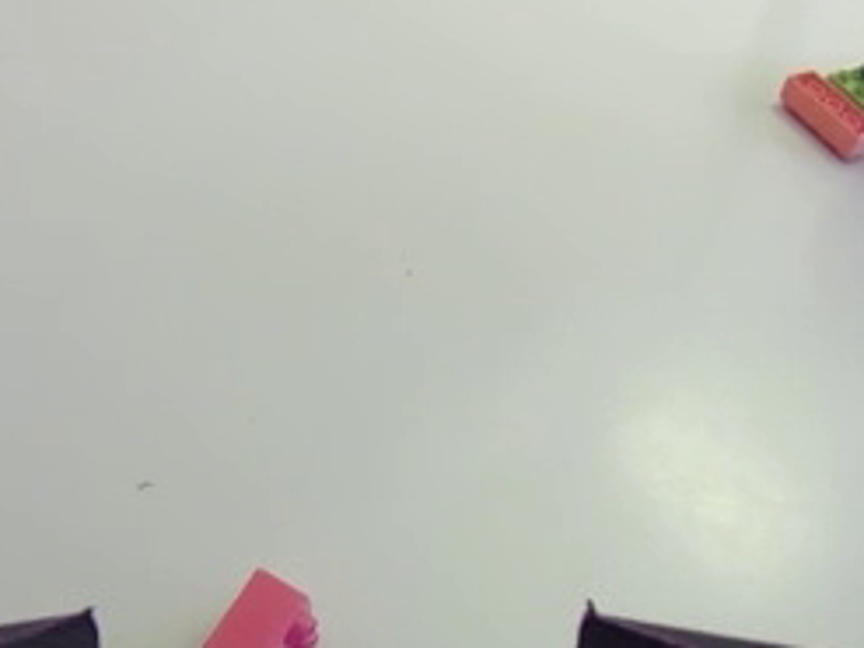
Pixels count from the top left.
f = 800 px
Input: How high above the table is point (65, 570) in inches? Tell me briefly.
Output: It's 0.0 inches up.
